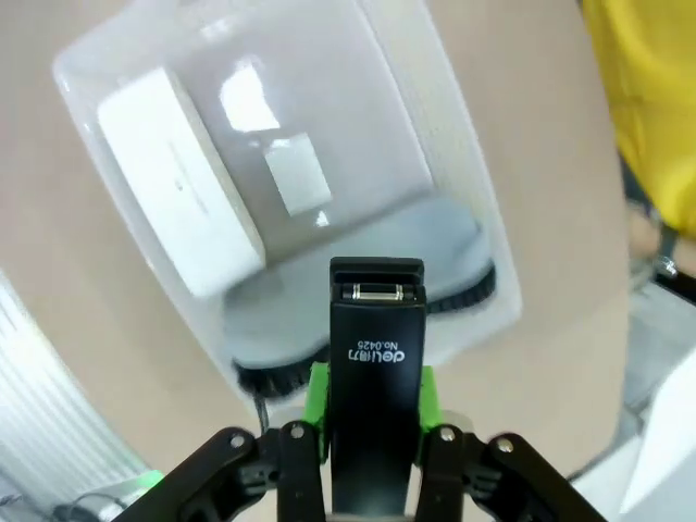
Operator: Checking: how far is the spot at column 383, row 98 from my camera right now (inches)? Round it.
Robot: roughly 11 in
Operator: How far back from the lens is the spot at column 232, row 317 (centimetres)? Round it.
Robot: roughly 26 cm
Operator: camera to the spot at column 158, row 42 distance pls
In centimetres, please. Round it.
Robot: roughly 24 cm
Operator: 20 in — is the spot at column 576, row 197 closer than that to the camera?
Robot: yep
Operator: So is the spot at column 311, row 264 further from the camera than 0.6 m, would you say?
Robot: nope
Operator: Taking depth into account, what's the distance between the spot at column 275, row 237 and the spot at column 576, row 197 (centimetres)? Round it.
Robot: roughly 30 cm
